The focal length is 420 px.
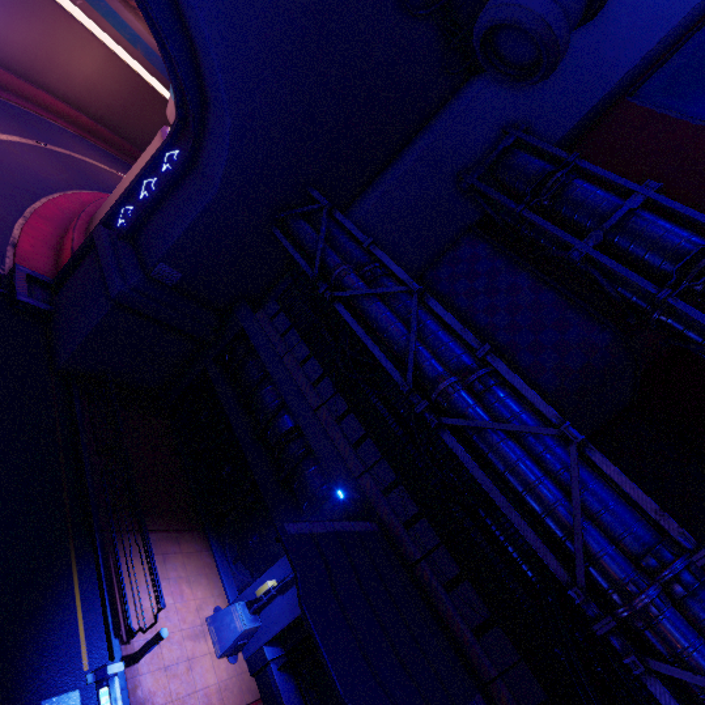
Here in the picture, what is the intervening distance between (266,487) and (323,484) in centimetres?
195

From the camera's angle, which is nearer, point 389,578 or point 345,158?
point 389,578

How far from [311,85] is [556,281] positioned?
10.4 meters

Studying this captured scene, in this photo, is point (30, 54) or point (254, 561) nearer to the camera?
point (254, 561)

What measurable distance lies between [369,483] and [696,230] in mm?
12766

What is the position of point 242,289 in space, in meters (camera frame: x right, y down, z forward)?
(-4.45, -2.54, 16.59)

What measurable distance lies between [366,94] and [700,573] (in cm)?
1509

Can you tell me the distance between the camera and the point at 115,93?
3983 cm

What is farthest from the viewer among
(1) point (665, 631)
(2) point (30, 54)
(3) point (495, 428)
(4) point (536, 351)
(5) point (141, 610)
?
(2) point (30, 54)

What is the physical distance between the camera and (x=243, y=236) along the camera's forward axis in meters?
15.0

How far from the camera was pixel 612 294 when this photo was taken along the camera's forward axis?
42.9 ft

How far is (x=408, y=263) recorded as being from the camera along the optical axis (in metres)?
16.8

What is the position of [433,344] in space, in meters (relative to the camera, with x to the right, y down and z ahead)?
(2.18, -0.23, 11.51)

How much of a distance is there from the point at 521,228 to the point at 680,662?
12.5 m

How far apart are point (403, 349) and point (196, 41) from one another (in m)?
10.7

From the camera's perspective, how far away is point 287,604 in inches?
457

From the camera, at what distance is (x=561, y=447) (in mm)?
9478

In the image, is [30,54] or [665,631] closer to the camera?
[665,631]

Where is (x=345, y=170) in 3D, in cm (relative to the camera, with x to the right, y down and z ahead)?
(-27, -678, 1546)

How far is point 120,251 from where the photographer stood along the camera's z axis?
1475 centimetres

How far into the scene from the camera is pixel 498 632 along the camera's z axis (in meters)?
9.19

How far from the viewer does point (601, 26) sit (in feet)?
48.8

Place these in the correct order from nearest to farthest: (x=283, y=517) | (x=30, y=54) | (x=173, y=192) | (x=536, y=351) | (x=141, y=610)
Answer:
(x=141, y=610) → (x=283, y=517) → (x=536, y=351) → (x=173, y=192) → (x=30, y=54)
